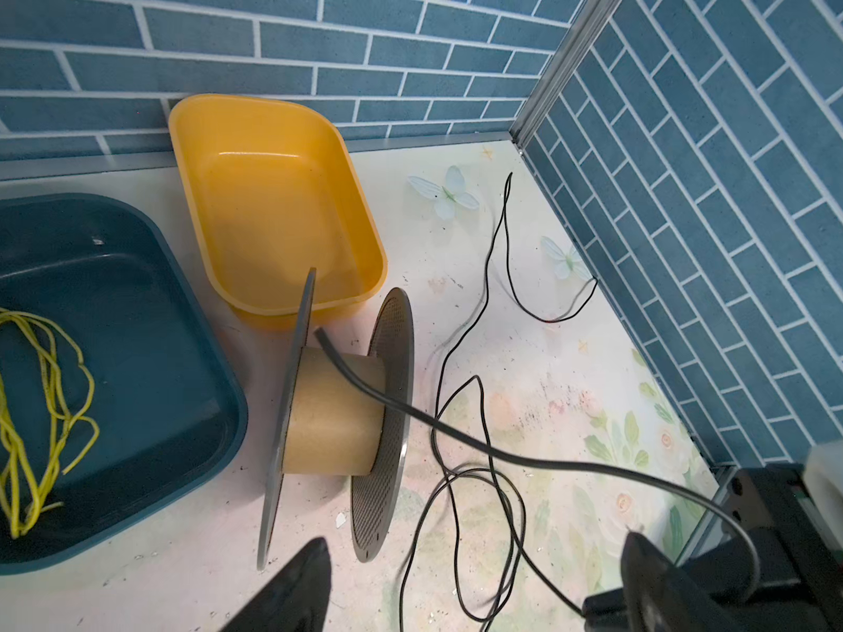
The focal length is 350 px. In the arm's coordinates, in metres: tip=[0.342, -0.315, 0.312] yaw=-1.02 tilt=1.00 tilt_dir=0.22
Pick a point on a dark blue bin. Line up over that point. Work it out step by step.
Dark blue bin: at (78, 262)
Going straight down, the gripper lands at: (326, 537)
Gap right in the picture ≈ -0.245 m
Gap up in the picture ≈ 0.209 m
Picture right, in the arm's axes = (cos(yaw), sin(yaw)) = (cos(-1.02), sin(-1.02)) = (0.523, -0.852)
Picture up, in the arm's axes = (-sin(yaw), cos(yaw)) = (0.852, 0.523)
Move = gap right * picture right + gap up * picture up = -0.245 * (0.523, -0.852) + 0.209 * (0.852, 0.523) = (0.050, 0.318) m
Target = tip + move = (0.342, -0.315) + (0.050, 0.318) = (0.392, 0.003) m
Distance to move = sqrt(0.050^2 + 0.318^2) = 0.322 m
Lined up before the move (within 0.02 m)? 0.322 >= 0.02, so no
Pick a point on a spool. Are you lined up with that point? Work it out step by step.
Spool: at (341, 435)
Going straight down, the gripper lands at: (326, 537)
Gap right in the picture ≈ -0.016 m (measured parallel to the ground, though from here the point appears right of the landing spot)
Gap up in the picture ≈ 0.059 m
Picture right, in the arm's axes = (cos(yaw), sin(yaw)) = (cos(-1.02), sin(-1.02)) = (0.523, -0.852)
Picture up, in the arm's axes = (-sin(yaw), cos(yaw)) = (0.852, 0.523)
Move = gap right * picture right + gap up * picture up = -0.016 * (0.523, -0.852) + 0.059 * (0.852, 0.523) = (0.042, 0.044) m
Target = tip + move = (0.342, -0.315) + (0.042, 0.044) = (0.384, -0.271) m
Distance to move = sqrt(0.042^2 + 0.044^2) = 0.061 m
Lined up (within 0.02 m)? 0.061 >= 0.02, so no
